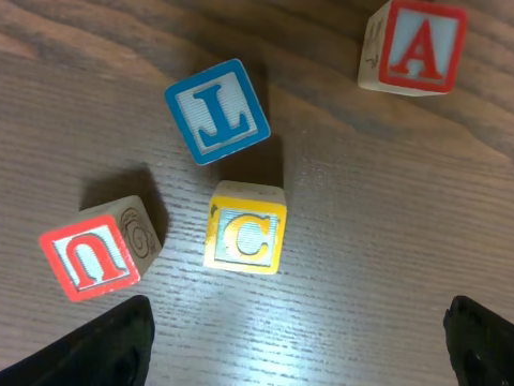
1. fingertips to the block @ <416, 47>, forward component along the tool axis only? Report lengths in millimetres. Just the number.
65
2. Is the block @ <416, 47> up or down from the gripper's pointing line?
up
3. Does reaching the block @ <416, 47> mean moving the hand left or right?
right
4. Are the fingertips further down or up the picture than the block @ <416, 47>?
down
